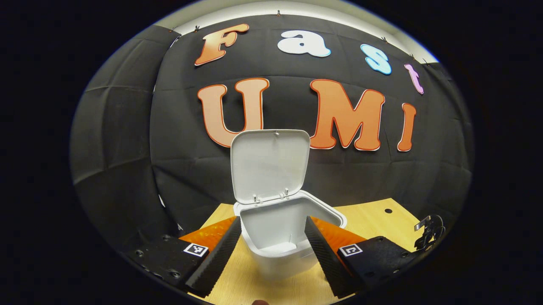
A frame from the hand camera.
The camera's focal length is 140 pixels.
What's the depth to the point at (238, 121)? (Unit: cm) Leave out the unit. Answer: 54.0
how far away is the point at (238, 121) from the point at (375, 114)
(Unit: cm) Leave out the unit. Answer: 62.5
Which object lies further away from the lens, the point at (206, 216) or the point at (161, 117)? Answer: point at (206, 216)
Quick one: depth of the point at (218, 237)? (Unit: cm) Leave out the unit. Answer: 9.2
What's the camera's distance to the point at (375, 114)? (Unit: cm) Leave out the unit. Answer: 46.0
